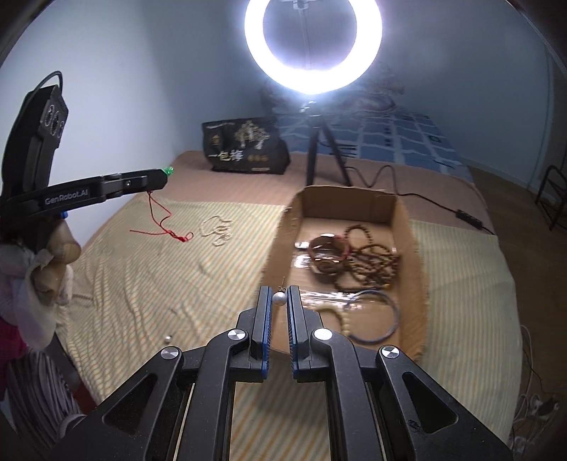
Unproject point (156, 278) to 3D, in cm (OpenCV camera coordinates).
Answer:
(-21.2, 7.4, 33.0)

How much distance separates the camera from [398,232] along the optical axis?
29.3 centimetres

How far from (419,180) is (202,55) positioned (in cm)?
91.5

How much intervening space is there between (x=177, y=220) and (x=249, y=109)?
86.7 centimetres

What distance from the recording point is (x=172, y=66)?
0.539 m

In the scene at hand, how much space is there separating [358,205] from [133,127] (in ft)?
2.237

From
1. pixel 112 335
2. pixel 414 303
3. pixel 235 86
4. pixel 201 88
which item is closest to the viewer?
pixel 414 303

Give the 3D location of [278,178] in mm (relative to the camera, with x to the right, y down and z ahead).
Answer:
(-2, -141, 522)

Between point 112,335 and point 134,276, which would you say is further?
point 134,276

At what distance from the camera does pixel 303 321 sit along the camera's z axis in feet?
0.283

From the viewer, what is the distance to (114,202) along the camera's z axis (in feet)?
1.726

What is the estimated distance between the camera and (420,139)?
2.321 feet

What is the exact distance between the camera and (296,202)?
1.126 ft

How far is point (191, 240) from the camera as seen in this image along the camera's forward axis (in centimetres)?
39.0

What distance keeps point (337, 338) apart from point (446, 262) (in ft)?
1.007

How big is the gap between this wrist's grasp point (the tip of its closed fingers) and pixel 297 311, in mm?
36

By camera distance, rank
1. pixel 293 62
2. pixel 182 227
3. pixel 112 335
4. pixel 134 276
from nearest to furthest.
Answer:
pixel 112 335, pixel 293 62, pixel 134 276, pixel 182 227

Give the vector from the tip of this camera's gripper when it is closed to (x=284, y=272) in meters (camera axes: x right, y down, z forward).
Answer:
(0.006, 0.012, 0.157)

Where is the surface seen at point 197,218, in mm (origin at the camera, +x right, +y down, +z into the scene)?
(-172, -36, 436)

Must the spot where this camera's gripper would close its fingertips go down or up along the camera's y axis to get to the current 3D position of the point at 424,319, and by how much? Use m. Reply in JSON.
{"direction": "down", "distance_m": 0.045}

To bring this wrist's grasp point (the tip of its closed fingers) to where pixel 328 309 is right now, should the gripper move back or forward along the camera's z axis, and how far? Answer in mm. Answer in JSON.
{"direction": "forward", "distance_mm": 117}

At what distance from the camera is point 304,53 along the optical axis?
0.272 m

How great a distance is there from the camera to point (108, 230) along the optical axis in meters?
0.460

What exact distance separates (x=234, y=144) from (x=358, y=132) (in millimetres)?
535

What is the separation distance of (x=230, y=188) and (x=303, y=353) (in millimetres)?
492

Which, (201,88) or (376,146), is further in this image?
(201,88)
